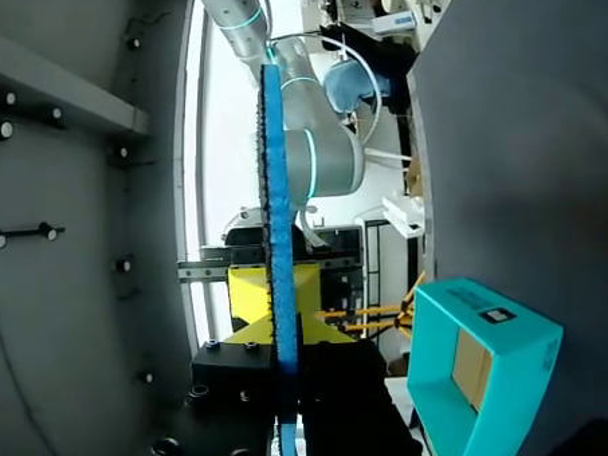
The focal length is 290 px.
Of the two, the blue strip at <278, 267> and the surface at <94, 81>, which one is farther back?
The surface at <94, 81>
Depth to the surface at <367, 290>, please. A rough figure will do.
~9 feet
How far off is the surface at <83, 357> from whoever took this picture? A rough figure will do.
~6 feet
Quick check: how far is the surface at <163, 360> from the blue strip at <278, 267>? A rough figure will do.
~13 feet
